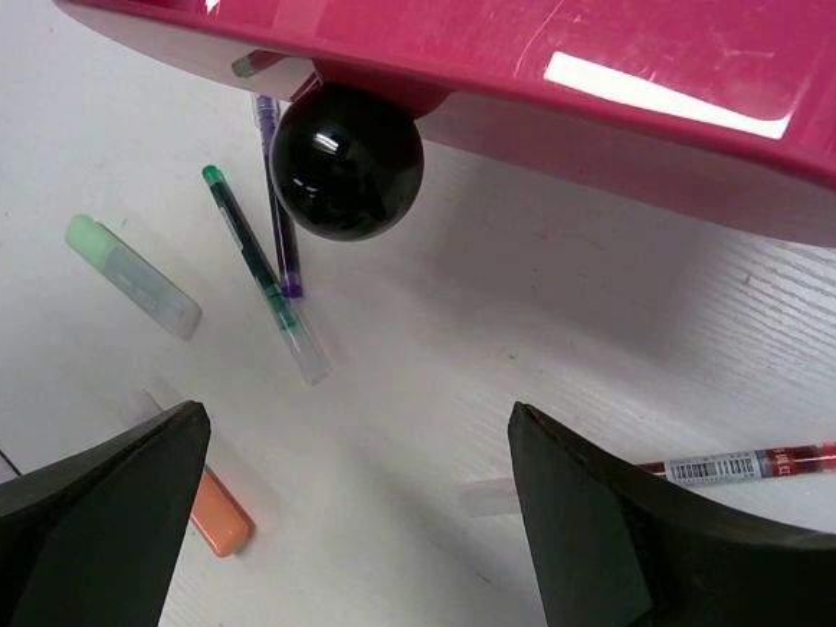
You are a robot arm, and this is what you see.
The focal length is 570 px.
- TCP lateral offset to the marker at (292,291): Left: 4 cm
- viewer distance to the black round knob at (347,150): 10 cm
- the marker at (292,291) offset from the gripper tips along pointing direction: 13 cm
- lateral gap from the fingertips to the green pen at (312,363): Left: 3 cm
